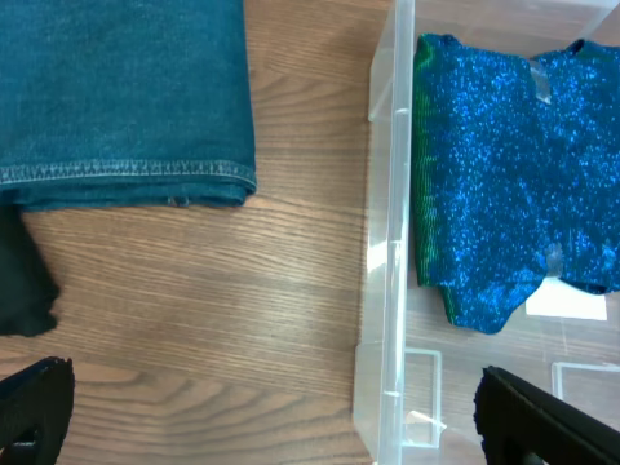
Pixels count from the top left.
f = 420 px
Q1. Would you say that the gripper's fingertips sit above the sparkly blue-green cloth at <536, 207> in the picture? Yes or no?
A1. no

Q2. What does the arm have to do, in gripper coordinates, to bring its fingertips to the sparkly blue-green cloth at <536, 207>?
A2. right 21.2 cm, down 5.6 cm, forward 24.1 cm

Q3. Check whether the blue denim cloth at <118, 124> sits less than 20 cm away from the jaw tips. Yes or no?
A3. no

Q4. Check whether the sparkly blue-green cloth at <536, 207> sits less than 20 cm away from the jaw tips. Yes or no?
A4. no

